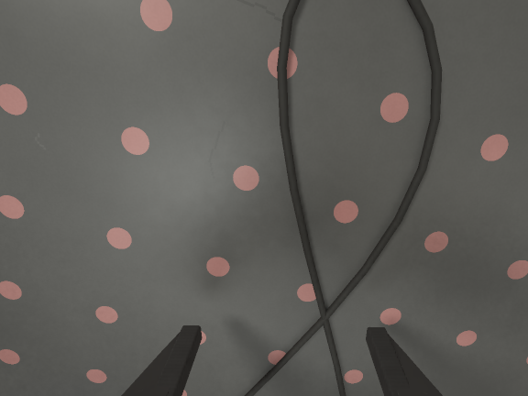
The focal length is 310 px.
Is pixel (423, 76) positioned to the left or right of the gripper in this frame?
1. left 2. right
2
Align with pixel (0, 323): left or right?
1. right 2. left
2
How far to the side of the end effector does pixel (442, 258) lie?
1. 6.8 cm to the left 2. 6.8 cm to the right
2
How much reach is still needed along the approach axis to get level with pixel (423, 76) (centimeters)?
1.8 cm
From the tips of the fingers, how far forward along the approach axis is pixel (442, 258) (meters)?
0.022 m
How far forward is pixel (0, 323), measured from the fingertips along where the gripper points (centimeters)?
1.9 cm
